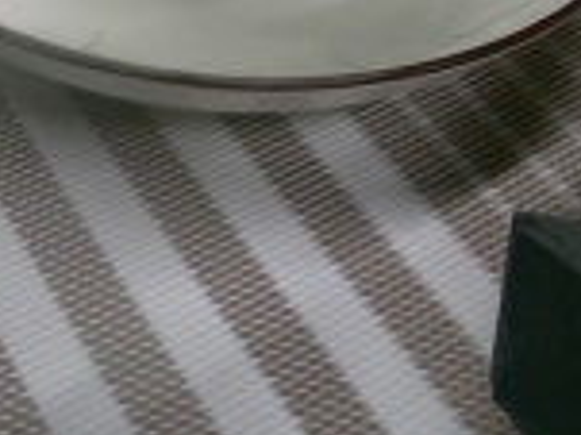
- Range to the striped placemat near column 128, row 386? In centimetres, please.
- It's about 13.2 centimetres away.
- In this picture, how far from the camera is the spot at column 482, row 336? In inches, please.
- Approximately 5.9 inches.
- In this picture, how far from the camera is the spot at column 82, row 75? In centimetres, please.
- It's about 12.8 centimetres away.
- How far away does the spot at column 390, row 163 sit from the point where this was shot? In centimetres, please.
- The depth is 16.5 centimetres.
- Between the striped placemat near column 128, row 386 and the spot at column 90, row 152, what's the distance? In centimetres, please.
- 4.7 centimetres
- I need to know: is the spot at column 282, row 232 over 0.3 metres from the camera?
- No
